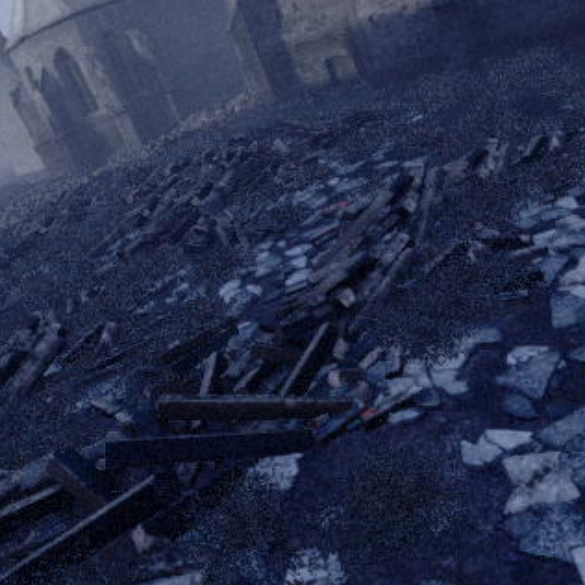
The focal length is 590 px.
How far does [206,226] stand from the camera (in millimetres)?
12701

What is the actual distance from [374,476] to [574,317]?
2.60 meters

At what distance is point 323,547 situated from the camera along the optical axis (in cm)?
489

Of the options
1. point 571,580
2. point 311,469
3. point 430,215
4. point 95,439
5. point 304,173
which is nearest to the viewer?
point 571,580

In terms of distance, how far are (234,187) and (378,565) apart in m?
10.6

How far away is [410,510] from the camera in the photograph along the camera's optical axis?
15.8 ft

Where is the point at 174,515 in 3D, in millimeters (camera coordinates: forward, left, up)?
(5305, 1014, -1840)

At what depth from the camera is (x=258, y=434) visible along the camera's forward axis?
5781mm

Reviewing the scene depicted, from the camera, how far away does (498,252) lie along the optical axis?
7.09 metres

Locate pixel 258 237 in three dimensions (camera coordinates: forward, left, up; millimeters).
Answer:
(11318, 680, 1105)

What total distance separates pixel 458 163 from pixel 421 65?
1151cm

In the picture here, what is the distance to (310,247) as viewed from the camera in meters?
10.1

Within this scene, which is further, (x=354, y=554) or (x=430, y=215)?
(x=430, y=215)

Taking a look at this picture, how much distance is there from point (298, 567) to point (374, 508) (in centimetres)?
71

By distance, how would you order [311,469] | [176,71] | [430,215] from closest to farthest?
1. [311,469]
2. [430,215]
3. [176,71]

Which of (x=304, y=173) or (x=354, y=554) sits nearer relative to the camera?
(x=354, y=554)

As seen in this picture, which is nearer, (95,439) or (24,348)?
(95,439)

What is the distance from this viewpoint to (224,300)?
30.8 ft

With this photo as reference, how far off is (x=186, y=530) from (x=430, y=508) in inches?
80.9

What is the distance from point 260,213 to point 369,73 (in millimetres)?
10931

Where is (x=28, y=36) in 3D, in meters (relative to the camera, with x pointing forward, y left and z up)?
(27.67, 13.37, 12.98)

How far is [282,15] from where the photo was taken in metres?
22.7

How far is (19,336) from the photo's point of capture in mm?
10854
